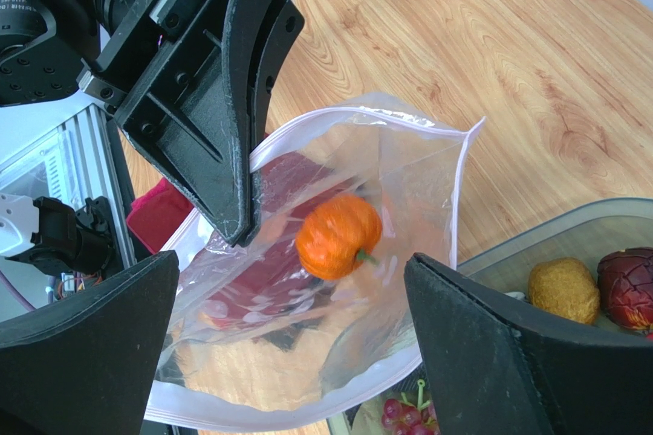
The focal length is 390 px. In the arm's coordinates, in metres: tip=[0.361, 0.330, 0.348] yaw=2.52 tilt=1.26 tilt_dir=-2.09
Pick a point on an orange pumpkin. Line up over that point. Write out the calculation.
Orange pumpkin: pixel (339, 234)
Where the gripper would land: (380, 329)
Error right in the picture ≈ 0.015 m, ignoring height (the point only appears left of the landing spot because of the viewpoint)
Error up in the picture ≈ 0.017 m
Picture right, in the arm's axes = (cos(yaw), sin(yaw)) = (cos(2.52), sin(2.52)) = (-0.813, 0.582)
Picture up, in the arm's axes = (-sin(yaw), cos(yaw)) = (-0.582, -0.813)
Move = error right × picture right + error up × picture up = 0.015 × (-0.813, 0.582) + 0.017 × (-0.582, -0.813) = (-0.022, -0.005) m
Target = tip + move = (0.361, 0.330) + (-0.022, -0.005) = (0.339, 0.325) m
Distance to move = √((-0.022)² + (-0.005)²) = 0.023 m
Lined up before the move (within 0.02 m)? 0.023 ≥ 0.02, so no
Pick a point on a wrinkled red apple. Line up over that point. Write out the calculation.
Wrinkled red apple: pixel (640, 273)
Where the gripper would land: (380, 329)
Error right in the picture ≈ 0.225 m
Error up in the picture ≈ 0.032 m
Picture right, in the arm's axes = (cos(yaw), sin(yaw)) = (cos(2.52), sin(2.52)) = (-0.813, 0.582)
Picture up, in the arm's axes = (-sin(yaw), cos(yaw)) = (-0.582, -0.813)
Move = error right × picture right + error up × picture up = 0.225 × (-0.813, 0.582) + 0.032 × (-0.582, -0.813) = (-0.202, 0.105) m
Target = tip + move = (0.361, 0.330) + (-0.202, 0.105) = (0.159, 0.435) m
Distance to move = √((-0.202)² + 0.105²) = 0.228 m
Lined up before the move (within 0.02 m)? 0.228 ≥ 0.02, so no
